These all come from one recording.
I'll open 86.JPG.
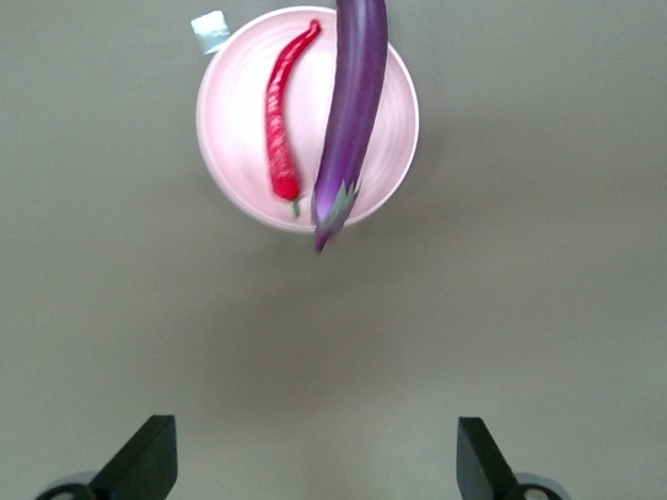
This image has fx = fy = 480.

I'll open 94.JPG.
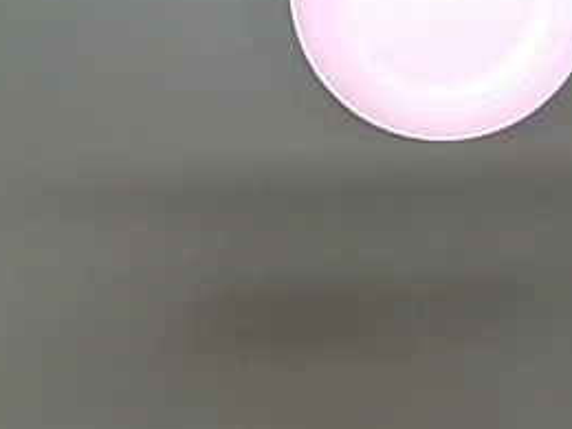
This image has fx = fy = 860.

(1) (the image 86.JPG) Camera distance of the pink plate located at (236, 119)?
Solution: 0.442 m
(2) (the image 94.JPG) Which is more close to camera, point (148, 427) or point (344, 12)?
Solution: point (344, 12)
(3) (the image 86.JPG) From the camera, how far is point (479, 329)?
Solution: 0.536 m
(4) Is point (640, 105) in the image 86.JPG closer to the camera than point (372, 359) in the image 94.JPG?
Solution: yes
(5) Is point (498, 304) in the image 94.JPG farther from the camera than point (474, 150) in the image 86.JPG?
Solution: yes
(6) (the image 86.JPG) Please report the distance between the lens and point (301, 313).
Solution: 0.525 m
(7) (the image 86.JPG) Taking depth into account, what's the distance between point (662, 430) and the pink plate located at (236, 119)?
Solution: 0.642 m
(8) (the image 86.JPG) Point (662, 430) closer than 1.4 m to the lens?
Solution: yes
